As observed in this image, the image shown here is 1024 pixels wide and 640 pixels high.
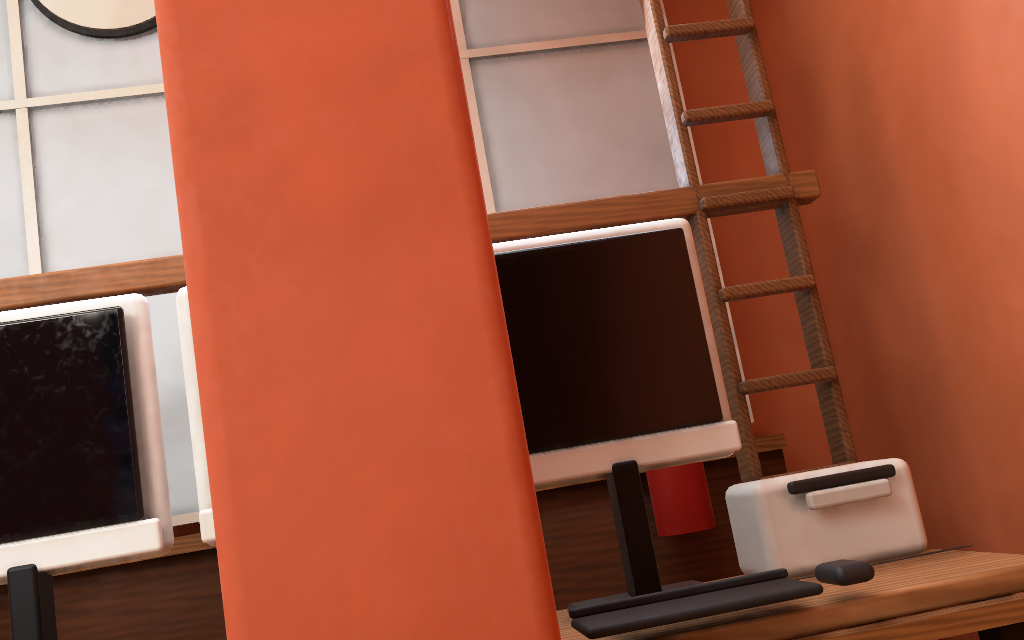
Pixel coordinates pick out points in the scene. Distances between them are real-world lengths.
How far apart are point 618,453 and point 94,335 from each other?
1179 millimetres

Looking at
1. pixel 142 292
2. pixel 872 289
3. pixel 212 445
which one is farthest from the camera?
pixel 872 289

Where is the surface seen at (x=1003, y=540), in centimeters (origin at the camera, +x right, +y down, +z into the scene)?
(129.1, 57.9, 254.6)

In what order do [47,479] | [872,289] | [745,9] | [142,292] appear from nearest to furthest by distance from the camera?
[47,479] → [142,292] → [745,9] → [872,289]

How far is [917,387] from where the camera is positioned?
9.347ft

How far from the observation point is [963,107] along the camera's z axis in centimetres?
244.3

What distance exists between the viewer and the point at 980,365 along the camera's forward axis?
2532 millimetres

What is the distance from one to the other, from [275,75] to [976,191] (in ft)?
5.909

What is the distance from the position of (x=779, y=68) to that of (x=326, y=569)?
269.9 cm

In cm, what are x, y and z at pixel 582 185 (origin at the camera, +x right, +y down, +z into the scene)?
(24.1, -45.9, 330.9)

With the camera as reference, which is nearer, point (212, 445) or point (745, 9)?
point (212, 445)

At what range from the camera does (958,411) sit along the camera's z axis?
2.661m

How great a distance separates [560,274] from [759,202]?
2.279 feet

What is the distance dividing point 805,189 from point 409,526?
1.708m

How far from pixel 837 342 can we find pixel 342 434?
2.337m

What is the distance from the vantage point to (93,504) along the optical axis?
203.7 cm

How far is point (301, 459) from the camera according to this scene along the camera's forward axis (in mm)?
1393

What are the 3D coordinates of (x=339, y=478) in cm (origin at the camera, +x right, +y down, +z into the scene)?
(-24.8, 22.8, 139.3)

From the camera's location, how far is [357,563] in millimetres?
1372

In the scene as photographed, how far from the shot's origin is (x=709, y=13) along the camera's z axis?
11.745ft

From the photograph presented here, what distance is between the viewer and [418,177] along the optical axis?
4.904 ft

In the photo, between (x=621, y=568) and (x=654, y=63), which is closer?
(x=654, y=63)

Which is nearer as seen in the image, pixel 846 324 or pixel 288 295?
pixel 288 295
